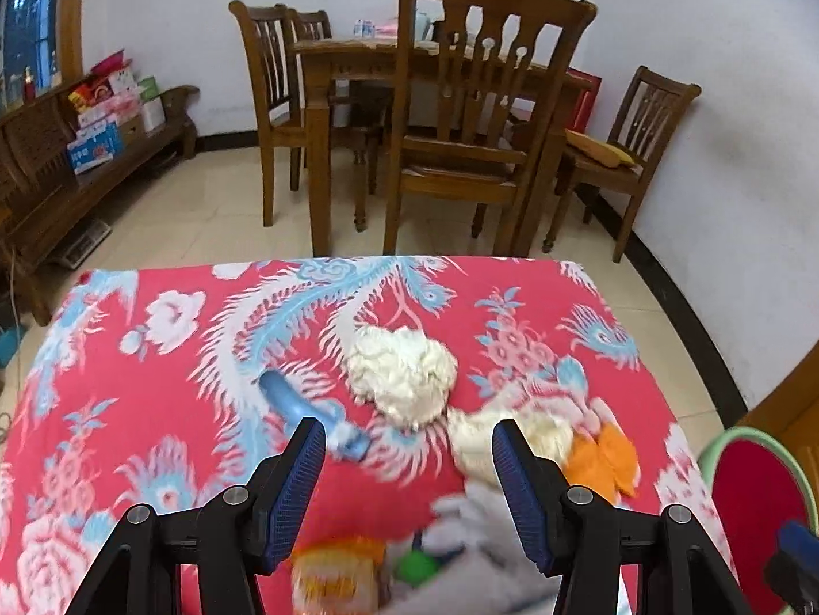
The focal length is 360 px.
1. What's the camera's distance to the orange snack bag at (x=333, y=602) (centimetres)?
approx. 12.1 cm
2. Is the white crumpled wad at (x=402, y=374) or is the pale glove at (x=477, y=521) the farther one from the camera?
the white crumpled wad
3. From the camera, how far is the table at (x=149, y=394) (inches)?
approx. 7.8 in
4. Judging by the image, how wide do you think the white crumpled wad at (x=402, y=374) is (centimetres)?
approx. 6.7 cm
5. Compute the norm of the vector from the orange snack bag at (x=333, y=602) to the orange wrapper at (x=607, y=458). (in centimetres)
approx. 17.5 cm
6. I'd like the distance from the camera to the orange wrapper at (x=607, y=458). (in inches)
approx. 7.4 in
